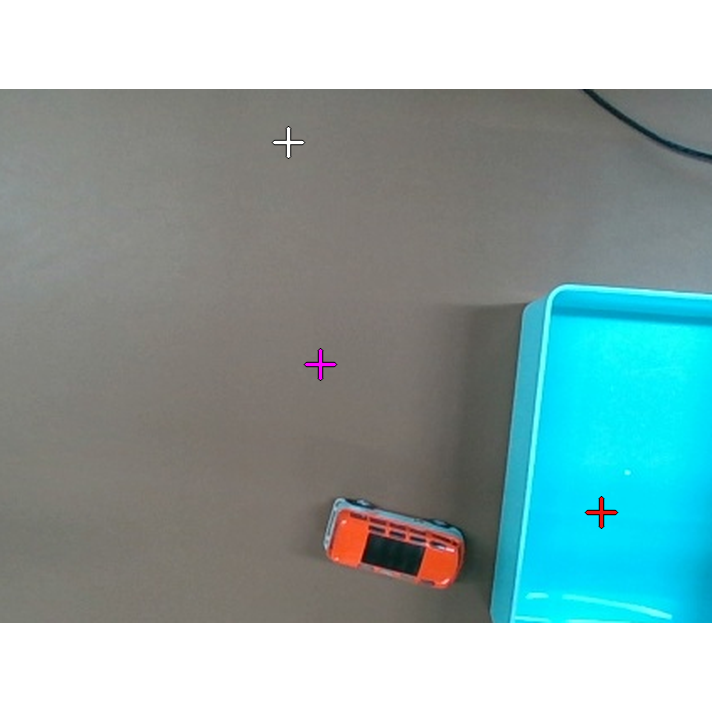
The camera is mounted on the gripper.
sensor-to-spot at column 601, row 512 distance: 59.5 cm
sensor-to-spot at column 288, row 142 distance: 57.9 cm
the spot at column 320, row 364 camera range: 58.9 cm
